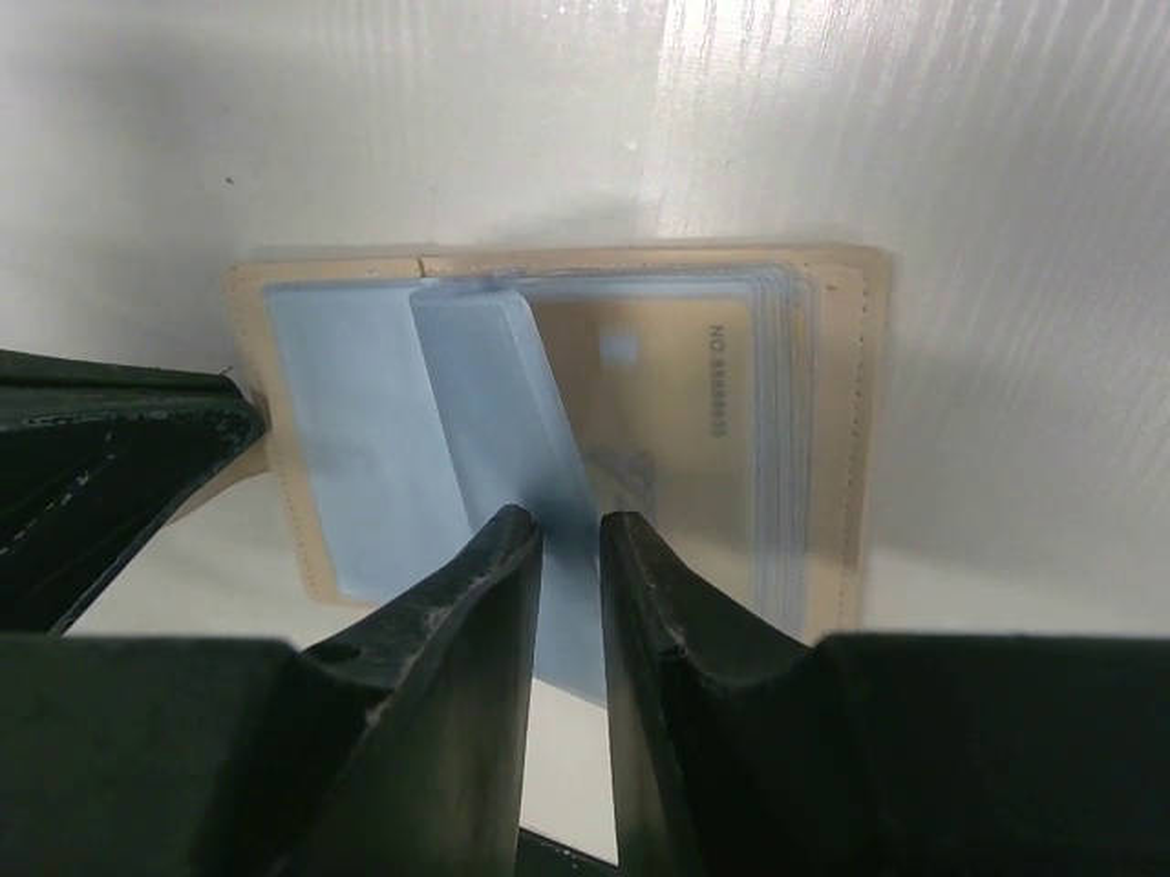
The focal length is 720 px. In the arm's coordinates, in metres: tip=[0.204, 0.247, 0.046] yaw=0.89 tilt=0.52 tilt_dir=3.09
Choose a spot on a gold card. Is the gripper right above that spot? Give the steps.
Gold card: pixel (651, 373)
Where the gripper would land: (575, 521)
Error right in the image ~ 0.007 m
Error up in the image ~ 0.022 m
Image right, in the arm's axes = (cos(yaw), sin(yaw)) = (cos(0.89), sin(0.89)) = (0.629, 0.777)
Image up, in the arm's axes = (-sin(yaw), cos(yaw)) = (-0.777, 0.629)
Move = error right * image right + error up * image up = 0.007 * (0.629, 0.777) + 0.022 * (-0.777, 0.629) = (-0.013, 0.019) m
Target = tip + move = (0.204, 0.247) + (-0.013, 0.019) = (0.191, 0.266) m
Distance to move = sqrt((-0.013)**2 + 0.019**2) = 0.023 m
Lined up (within 0.02 m)? 0.023 >= 0.02, so no
